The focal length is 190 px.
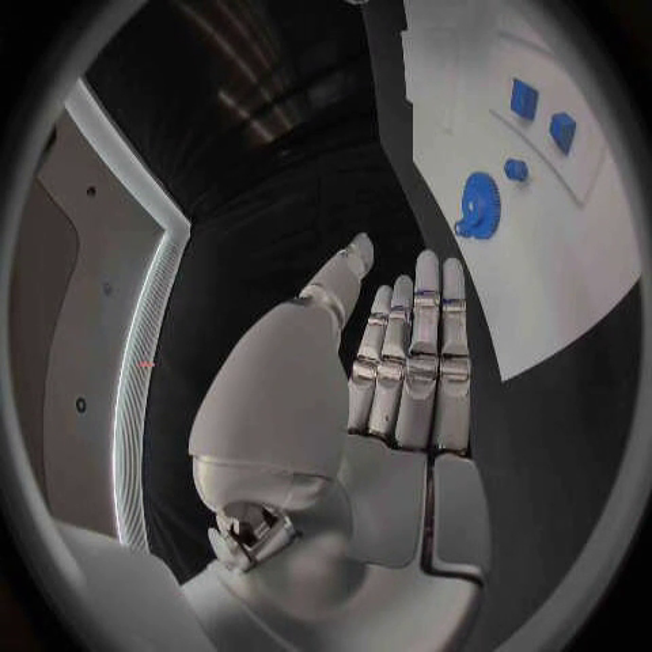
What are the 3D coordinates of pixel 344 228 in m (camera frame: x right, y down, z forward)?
(0.058, -0.291, 0.663)

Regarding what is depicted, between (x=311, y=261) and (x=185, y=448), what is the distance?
34.91 inches

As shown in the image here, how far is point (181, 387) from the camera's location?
72.6cm

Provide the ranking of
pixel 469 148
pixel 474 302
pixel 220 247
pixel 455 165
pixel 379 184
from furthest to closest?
pixel 220 247 → pixel 379 184 → pixel 474 302 → pixel 455 165 → pixel 469 148

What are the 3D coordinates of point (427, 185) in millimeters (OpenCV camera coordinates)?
(183, -208, 279)

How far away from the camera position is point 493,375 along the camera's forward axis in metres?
0.189

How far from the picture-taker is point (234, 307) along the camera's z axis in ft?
2.403

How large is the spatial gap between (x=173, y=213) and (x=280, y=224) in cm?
106.7

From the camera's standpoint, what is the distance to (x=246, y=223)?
87.7 centimetres

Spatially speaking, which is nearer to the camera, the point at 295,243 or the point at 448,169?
the point at 448,169

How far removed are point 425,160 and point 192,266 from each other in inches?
49.78

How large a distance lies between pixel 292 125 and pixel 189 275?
0.928m

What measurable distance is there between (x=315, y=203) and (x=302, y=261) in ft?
0.828

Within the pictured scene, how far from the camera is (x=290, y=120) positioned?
737 millimetres

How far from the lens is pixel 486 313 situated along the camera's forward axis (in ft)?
0.607

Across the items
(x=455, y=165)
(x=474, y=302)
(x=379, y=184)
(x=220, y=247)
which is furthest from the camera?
(x=220, y=247)

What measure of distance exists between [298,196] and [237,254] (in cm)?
37.5

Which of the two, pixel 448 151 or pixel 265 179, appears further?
pixel 265 179

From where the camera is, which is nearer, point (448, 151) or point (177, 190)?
point (448, 151)

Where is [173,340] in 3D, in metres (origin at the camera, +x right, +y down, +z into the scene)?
(-0.895, 0.069, 0.844)

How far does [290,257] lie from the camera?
0.704m

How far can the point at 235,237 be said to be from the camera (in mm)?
877

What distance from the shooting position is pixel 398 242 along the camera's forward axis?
58.1 cm
